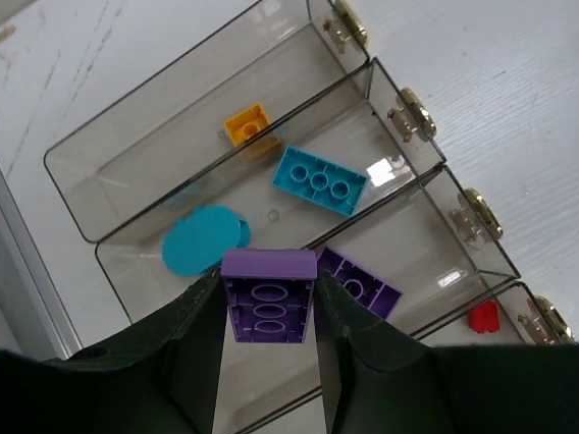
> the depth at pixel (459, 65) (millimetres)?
307 mm
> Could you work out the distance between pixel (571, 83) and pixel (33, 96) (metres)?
0.440 m
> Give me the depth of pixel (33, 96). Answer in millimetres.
356 mm
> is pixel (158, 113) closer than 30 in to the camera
yes
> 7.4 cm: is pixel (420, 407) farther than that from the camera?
no
